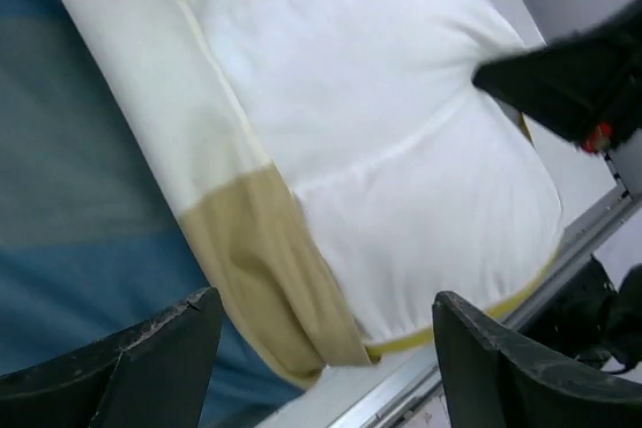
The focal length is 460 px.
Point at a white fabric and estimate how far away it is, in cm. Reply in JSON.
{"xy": [425, 195], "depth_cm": 26.8}
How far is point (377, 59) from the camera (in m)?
0.282
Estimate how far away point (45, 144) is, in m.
0.273
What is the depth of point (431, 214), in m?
0.266
